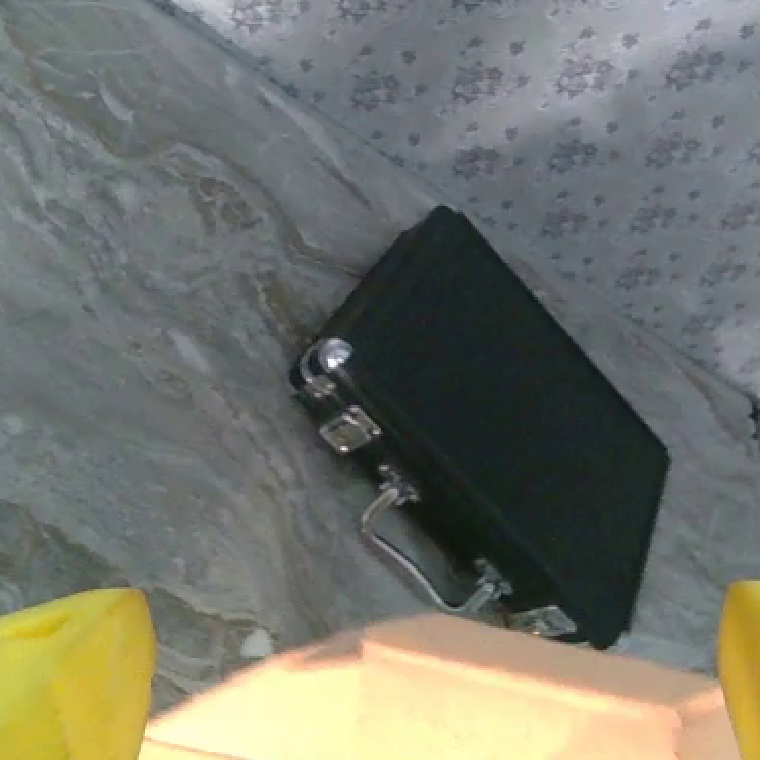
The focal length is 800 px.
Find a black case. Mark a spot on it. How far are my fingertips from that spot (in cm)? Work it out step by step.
Where the fingertips would meet: pixel (432, 630), depth ≈ 9.3 cm
Black case: pixel (441, 377), depth ≈ 53.8 cm
Forward = object depth − fingertip depth = 53.8 − 9.3 = 44.5 cm
Right of the fingertips ≈ 1.2 cm
Down from the fingertips ≈ -0.2 cm
Straight-line distance = √(forward² + right² + down²) = √(44.5² + 1.2² + (-0.2)²) = 44.5 cm
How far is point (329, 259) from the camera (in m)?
0.61
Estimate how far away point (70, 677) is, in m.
0.07
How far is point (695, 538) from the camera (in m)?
0.78
